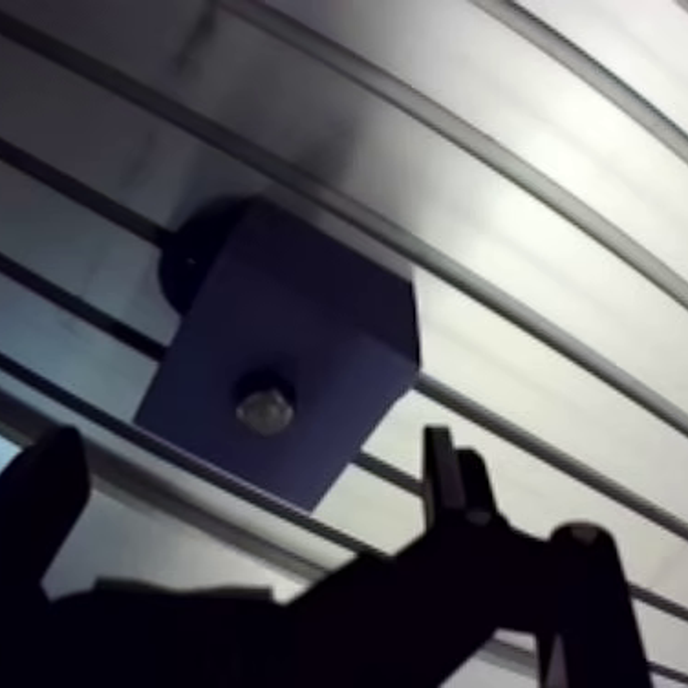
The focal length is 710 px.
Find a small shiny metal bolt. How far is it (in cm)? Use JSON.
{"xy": [264, 408], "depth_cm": 22.6}
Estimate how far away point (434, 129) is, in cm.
26.0
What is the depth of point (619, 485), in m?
0.347
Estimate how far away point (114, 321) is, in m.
0.305
